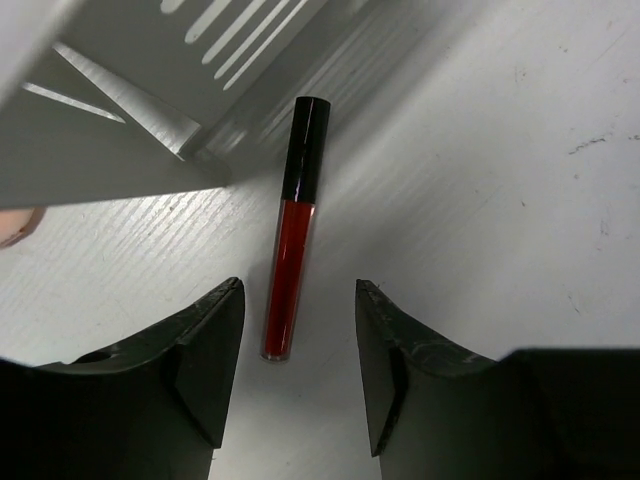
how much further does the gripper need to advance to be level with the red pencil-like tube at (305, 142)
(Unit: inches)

Roughly 1.5 inches.

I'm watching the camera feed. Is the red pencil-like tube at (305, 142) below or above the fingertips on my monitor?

Above.

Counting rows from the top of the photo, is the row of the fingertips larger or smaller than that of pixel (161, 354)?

Smaller.

